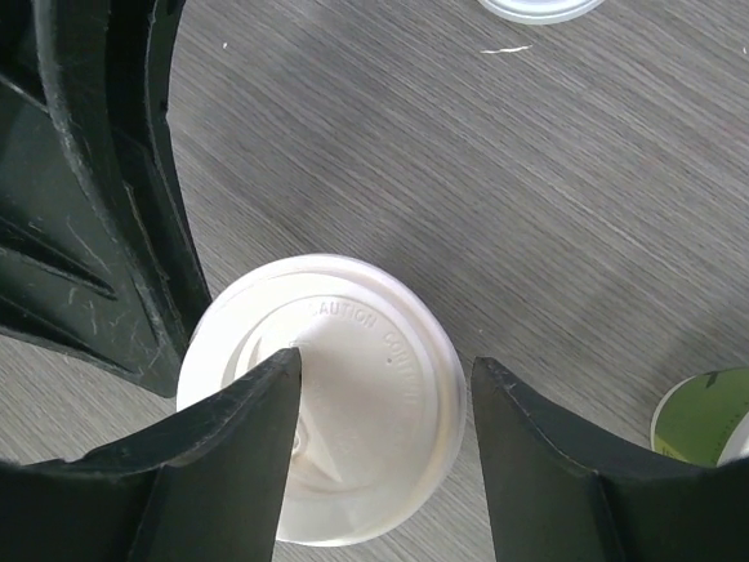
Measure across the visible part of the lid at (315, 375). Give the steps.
True size ≈ 8.4 cm
Edges: (240, 279), (419, 509)
Size in pixels = √((419 - 240)² + (509 - 279)²) = 291 px
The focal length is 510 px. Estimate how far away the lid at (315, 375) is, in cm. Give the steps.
Distance = focal length · true size / size in pixels = 510 · 8.4 / 291 = 14.7 cm
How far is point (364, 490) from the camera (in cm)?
14.3
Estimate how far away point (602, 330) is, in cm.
24.6
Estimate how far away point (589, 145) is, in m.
0.25
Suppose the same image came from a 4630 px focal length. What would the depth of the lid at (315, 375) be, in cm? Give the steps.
Distance = focal length · true size / size in pixels = 4630 · 8.4 / 291 = 133.6 cm
